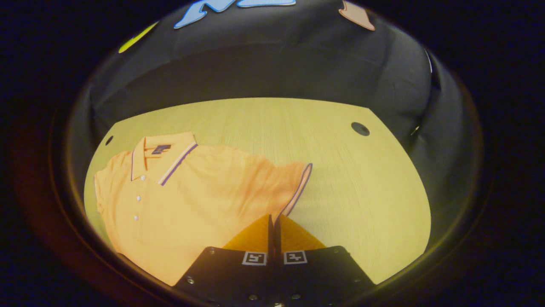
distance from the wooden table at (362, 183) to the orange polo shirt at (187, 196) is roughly 269 mm
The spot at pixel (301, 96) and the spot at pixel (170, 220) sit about 468 mm from each other.
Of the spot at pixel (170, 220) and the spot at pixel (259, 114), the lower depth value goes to the spot at pixel (170, 220).
